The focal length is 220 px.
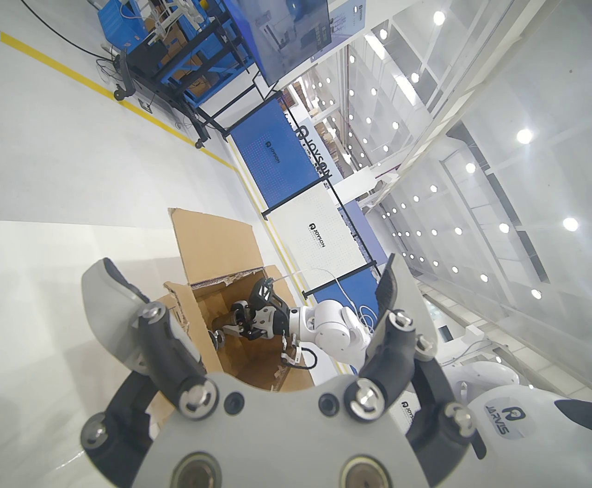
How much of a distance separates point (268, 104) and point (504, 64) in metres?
3.72

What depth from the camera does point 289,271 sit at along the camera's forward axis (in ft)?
11.08

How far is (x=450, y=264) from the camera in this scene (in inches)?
271.48

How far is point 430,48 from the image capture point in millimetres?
3585

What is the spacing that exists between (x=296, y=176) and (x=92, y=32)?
101.27 inches

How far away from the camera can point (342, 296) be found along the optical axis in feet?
10.78

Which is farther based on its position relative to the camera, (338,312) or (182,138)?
(182,138)

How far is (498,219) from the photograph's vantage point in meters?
4.62

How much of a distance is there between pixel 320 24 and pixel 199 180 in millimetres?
1927

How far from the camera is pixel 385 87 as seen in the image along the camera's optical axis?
4.87 metres

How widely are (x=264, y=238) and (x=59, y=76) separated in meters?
2.39

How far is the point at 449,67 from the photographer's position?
3572 mm

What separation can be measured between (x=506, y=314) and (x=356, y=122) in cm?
682.7

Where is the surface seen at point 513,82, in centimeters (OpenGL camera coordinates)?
(358.9, 258.5, -303.1)

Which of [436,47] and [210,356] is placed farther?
[436,47]

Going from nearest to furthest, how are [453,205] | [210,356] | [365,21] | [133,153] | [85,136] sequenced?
[210,356] < [85,136] < [133,153] < [365,21] < [453,205]

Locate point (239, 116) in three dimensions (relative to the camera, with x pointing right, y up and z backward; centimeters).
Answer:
(-68.4, 207.7, -344.9)

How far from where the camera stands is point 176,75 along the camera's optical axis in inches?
90.54

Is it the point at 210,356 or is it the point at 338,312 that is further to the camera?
the point at 338,312

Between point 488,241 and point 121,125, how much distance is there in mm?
7243

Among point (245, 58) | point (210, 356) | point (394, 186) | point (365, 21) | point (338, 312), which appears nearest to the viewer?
point (210, 356)

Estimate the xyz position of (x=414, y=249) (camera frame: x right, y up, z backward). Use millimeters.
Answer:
(4392, -44, -7297)

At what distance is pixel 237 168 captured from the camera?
339.4cm
